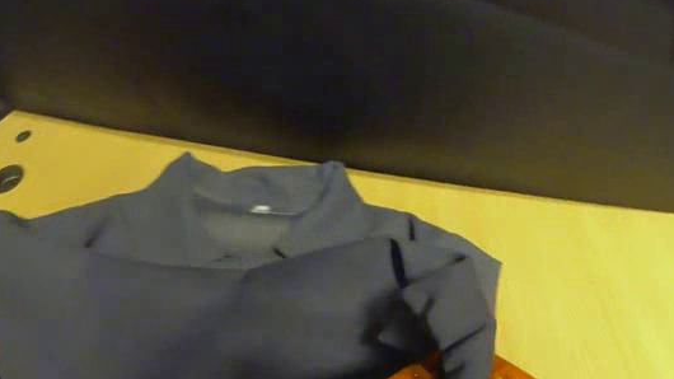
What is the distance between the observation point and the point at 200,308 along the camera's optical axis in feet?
0.895

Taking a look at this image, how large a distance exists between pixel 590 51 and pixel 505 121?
0.354ft

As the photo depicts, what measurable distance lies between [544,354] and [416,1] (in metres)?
0.317

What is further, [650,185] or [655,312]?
[650,185]

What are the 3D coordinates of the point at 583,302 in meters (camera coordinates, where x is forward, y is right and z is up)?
(0.305, 0.214, -0.121)

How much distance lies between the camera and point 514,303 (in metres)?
0.312

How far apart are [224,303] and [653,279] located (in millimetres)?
399

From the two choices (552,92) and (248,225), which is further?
(248,225)

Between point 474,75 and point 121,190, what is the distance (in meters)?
0.375

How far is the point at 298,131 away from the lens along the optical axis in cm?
39.3

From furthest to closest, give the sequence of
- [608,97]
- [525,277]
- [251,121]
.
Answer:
[251,121] → [525,277] → [608,97]

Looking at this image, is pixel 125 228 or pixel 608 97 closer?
pixel 608 97

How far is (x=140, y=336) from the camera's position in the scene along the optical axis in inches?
10.22

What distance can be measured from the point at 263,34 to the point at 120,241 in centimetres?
24.0

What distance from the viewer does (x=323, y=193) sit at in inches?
16.07

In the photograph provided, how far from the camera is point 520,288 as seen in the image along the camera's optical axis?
0.326m

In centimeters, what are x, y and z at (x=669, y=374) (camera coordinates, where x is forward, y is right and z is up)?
(22.2, 25.8, -18.7)

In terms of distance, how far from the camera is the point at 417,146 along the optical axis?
38.6cm

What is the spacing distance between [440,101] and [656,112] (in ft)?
0.647

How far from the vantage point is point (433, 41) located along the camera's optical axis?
0.276 m

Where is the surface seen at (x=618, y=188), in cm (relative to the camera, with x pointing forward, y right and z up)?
(36.8, 30.5, -0.1)

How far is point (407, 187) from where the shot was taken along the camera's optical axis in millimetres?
440

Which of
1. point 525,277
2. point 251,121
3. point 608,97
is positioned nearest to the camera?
point 608,97
